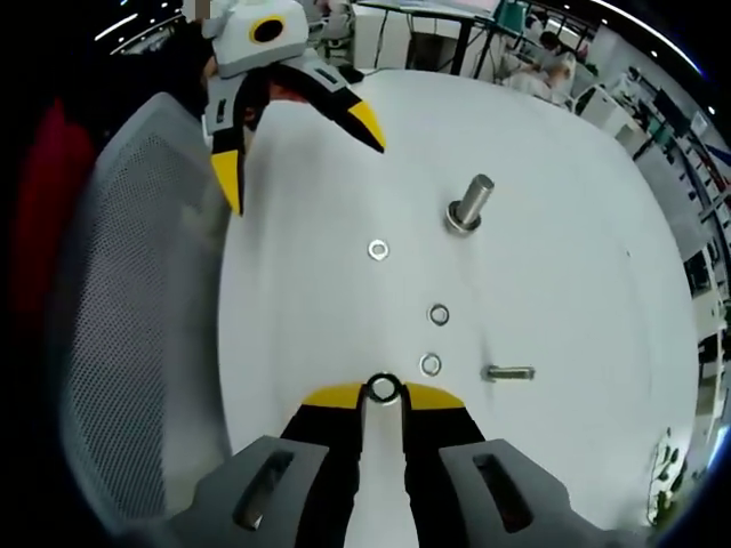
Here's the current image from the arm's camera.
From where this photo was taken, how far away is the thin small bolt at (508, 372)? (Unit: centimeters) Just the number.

14.5

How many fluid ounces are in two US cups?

Two US cups are 16 US fluid ounces.

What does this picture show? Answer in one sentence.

It shows a gripper with yellow fingertips working over a white table scattered with bolts and small metal rings, while a second gripper sits at the upper left.

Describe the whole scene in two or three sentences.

A white tabletop holds a few metal bolts and small rings, with a mesh container along its left side. A gripper with yellow-tipped black fingers reaches in from the bottom, and a similar gripper is visible at the upper left. Behind the table is a bright indoor workspace with a seated person, furniture and ceiling lights.

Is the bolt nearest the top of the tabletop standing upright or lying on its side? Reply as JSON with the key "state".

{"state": "upright"}

